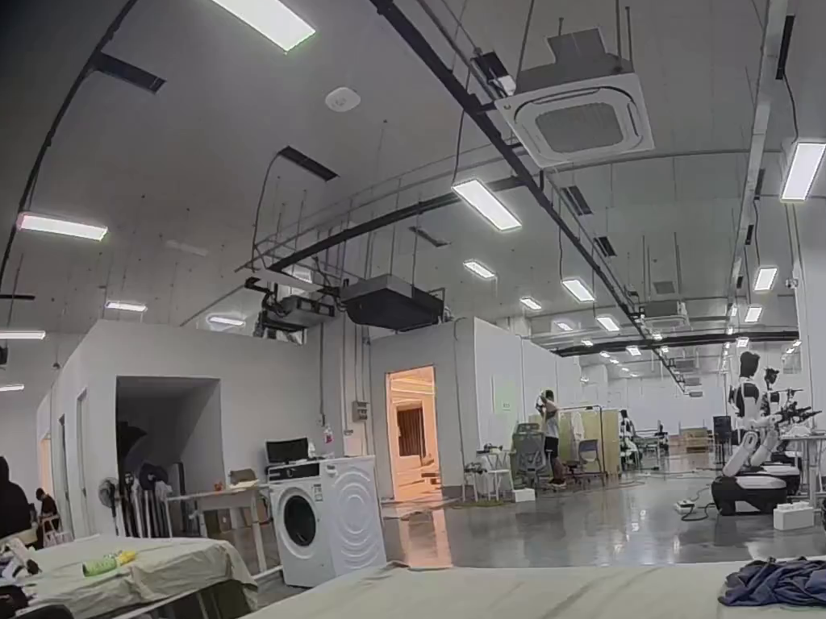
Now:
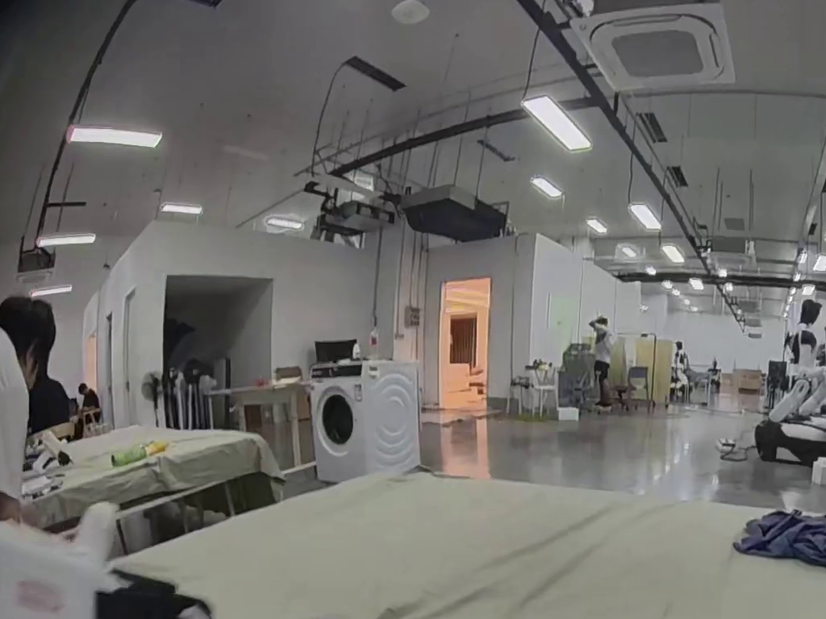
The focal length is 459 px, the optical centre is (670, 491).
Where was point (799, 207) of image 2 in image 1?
[725, 262]
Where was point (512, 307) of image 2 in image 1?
[457, 393]
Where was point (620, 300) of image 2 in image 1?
[561, 375]
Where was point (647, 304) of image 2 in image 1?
[587, 376]
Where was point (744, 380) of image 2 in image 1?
[692, 439]
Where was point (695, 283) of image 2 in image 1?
[632, 350]
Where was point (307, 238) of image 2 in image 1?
[250, 335]
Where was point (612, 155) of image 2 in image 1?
[541, 232]
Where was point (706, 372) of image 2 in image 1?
[653, 437]
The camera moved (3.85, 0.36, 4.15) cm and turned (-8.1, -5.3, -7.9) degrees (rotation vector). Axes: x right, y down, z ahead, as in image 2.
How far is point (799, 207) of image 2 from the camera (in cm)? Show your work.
Match in image 1: (725, 262)
Lens distortion: too large to triangulate
Depth ≈ 758.1 cm
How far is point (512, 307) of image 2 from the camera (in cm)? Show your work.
Match in image 1: (457, 393)
Lens distortion: too large to triangulate
Depth ≈ 708.2 cm
